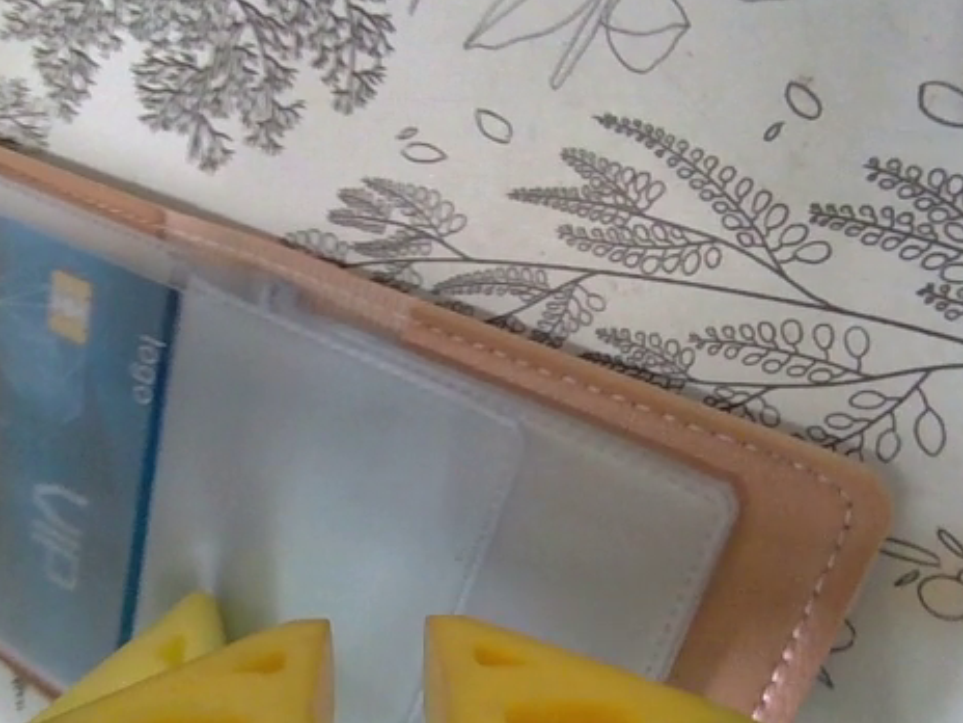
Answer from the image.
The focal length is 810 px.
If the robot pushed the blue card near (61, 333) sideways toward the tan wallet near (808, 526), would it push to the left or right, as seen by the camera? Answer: right
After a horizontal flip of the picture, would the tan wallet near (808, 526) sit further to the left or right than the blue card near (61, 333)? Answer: left
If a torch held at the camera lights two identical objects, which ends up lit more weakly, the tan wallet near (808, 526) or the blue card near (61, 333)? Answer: the blue card
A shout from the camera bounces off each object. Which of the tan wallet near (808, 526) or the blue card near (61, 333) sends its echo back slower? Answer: the blue card
